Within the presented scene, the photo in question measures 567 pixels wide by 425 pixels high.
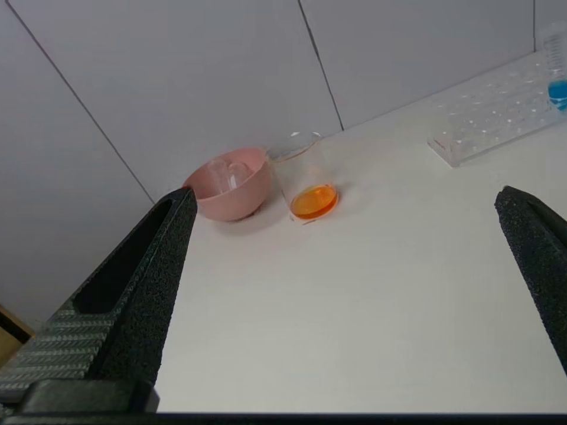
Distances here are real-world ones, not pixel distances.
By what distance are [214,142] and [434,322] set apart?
1.717 ft

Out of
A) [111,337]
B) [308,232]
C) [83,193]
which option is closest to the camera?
[111,337]

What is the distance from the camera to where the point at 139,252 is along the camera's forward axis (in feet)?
0.307

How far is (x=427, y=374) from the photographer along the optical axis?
30.8 cm

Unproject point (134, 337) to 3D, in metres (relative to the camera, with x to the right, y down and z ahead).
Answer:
(-0.031, 0.026, 0.082)

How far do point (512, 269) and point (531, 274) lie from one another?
296 millimetres

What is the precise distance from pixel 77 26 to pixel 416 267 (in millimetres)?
604

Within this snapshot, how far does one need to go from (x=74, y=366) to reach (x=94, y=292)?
0.018m

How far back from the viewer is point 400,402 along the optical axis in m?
0.300

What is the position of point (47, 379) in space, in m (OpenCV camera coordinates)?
(-0.038, 0.027, 0.065)

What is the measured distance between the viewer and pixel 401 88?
27.36 inches

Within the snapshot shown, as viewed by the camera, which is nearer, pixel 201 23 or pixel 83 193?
pixel 201 23

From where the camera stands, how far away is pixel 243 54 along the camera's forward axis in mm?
642

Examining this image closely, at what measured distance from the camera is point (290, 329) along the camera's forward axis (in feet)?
1.325

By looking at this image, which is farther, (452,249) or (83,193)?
(83,193)

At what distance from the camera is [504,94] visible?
581 millimetres

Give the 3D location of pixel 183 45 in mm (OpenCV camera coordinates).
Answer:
(-159, -271, 627)

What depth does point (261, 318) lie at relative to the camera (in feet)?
1.417

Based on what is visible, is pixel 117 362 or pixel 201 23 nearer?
pixel 117 362

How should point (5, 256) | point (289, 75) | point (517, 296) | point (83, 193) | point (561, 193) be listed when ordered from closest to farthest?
point (517, 296) < point (561, 193) < point (289, 75) < point (83, 193) < point (5, 256)

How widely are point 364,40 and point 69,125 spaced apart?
528 mm

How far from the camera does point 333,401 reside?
1.065 feet

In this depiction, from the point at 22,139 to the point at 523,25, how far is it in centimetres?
90.6
